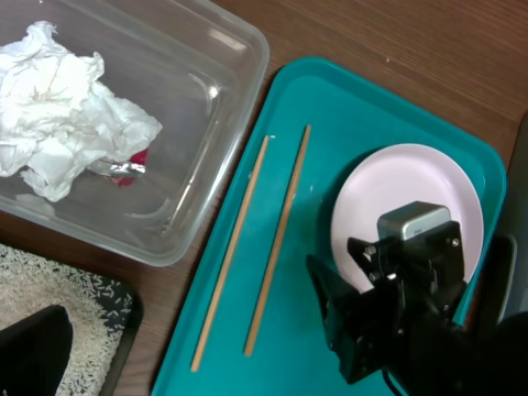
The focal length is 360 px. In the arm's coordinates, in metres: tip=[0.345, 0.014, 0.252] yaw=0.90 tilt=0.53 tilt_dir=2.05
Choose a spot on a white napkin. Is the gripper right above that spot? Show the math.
White napkin: at (57, 124)
Going straight down, the gripper lands at: (186, 249)
Gap right in the picture: about -0.097 m
Gap up in the picture: about 0.093 m
Picture right, in the arm's axes = (cos(yaw), sin(yaw)) = (cos(0.90), sin(0.90)) = (0.622, 0.783)
Picture up, in the arm's axes = (-sin(yaw), cos(yaw)) = (-0.783, 0.622)
Move = gap right * picture right + gap up * picture up = -0.097 * (0.622, 0.783) + 0.093 * (-0.783, 0.622) = (-0.133, -0.018) m
Target = tip + move = (0.345, 0.014) + (-0.133, -0.018) = (0.212, -0.004) m
Distance to move = sqrt((-0.133)^2 + (-0.018)^2) = 0.134 m
Lined up (within 0.02 m)? 0.134 >= 0.02, so no
